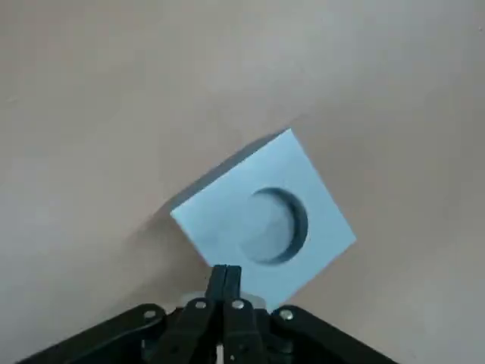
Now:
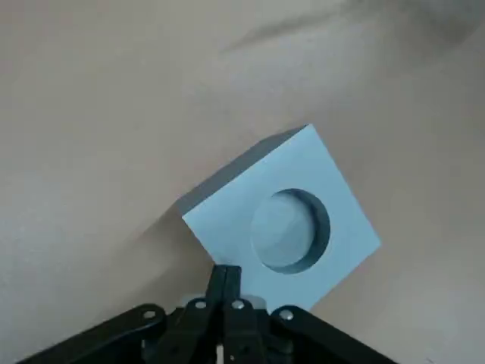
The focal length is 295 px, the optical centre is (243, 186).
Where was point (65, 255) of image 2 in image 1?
[63, 253]
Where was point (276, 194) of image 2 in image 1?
[258, 192]
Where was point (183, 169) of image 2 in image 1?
[174, 171]
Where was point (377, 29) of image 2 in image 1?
[356, 40]
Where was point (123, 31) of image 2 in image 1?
[117, 44]
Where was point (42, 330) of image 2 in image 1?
[42, 324]
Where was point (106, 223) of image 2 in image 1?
[102, 222]
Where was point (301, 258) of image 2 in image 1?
[281, 252]
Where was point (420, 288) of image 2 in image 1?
[402, 283]
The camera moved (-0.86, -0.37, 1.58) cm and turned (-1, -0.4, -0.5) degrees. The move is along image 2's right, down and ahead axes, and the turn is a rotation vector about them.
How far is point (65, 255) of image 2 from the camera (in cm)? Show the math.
Same point in image 1: (63, 253)
Lens distortion: small
Corrected for the turn = (63, 253) rotated by (1, 0.4, 0.5) degrees = (66, 246)
Parallax in y = 246 - 255 = -9 px, too small to triangulate
Depth ≈ 21.3 cm
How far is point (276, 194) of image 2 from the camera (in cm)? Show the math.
Same point in image 1: (258, 192)
Lens distortion: small
Corrected for the turn = (258, 192) rotated by (1, 0.4, 0.5) degrees = (260, 187)
Parallax in x = 260 - 276 = -16 px
Pixels from centre = 260 - 243 = 17 px
Depth = (focal length * move right - pixels from centre * move ahead) / parallax = (295 * (-0.86) - 17 * 1.58) / (-16) = (-253.7 - 26.86) / (-16) = -280.56 / (-16) = 17.5 cm
